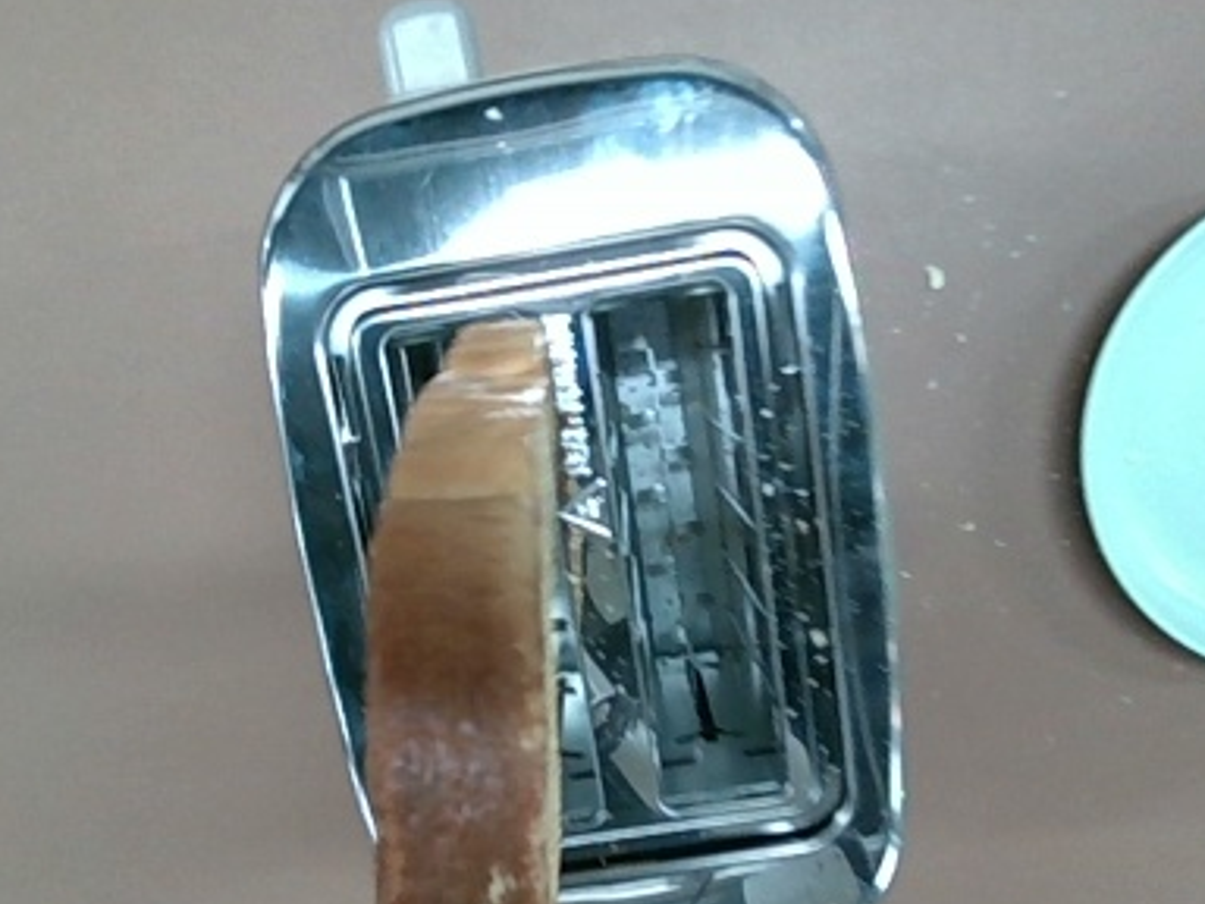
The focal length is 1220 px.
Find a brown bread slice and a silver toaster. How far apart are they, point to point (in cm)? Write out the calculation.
Brown bread slice: pixel (469, 776), depth ≈ 11.7 cm
Silver toaster: pixel (826, 557), depth ≈ 31.5 cm
Gap in the image plane ≈ 8.4 cm
Depth gap = 31.5 - 11.7 = 19.8 cm
Straight-line distance = √(gap in the image plane² + depth gap²) = √(8.4² + 19.8²) = 21.5 cm
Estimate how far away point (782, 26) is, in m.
0.45
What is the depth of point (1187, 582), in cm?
48.7
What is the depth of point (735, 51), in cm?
45.6
